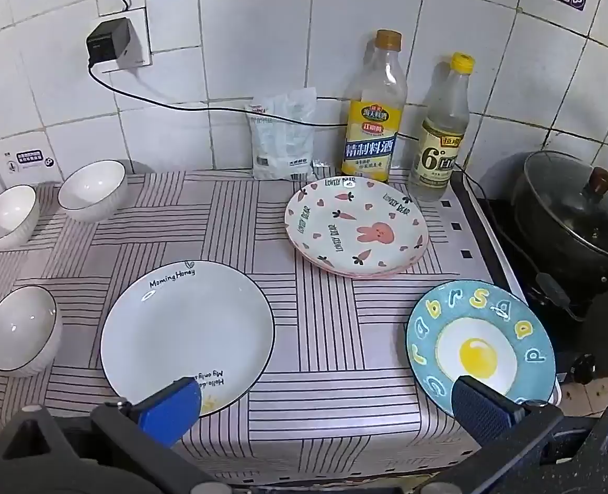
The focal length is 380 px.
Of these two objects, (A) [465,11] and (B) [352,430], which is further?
(A) [465,11]

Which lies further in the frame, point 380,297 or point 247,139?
point 247,139

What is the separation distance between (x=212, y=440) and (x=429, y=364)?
24.3 cm

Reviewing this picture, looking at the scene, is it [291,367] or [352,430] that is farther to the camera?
[291,367]

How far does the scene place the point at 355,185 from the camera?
0.578 m

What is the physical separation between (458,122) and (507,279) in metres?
0.234

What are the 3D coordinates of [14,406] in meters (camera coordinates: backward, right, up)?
(-0.341, -0.352, -0.175)

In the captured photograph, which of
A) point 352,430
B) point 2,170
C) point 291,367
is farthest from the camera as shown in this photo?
point 2,170

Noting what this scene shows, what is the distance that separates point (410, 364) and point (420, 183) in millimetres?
309

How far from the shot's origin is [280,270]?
1.614 ft

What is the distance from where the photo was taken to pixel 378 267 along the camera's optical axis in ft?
1.620

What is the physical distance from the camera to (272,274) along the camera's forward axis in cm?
48.6

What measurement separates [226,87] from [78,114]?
25.2 cm

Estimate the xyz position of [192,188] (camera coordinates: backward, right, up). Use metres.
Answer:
(-0.601, -0.178, 0.095)

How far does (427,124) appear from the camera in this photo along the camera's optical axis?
1.712ft

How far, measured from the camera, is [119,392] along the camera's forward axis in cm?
35.0

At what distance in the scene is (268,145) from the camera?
558 mm

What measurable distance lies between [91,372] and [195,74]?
0.426m

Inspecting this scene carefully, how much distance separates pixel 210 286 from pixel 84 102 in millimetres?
382

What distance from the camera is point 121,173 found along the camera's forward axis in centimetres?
54.9

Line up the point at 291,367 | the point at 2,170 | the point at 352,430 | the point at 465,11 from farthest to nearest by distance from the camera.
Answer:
the point at 2,170
the point at 465,11
the point at 291,367
the point at 352,430

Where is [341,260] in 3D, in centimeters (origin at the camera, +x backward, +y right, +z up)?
(-50.2, 4.9, -1.7)

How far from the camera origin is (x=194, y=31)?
1.536 ft
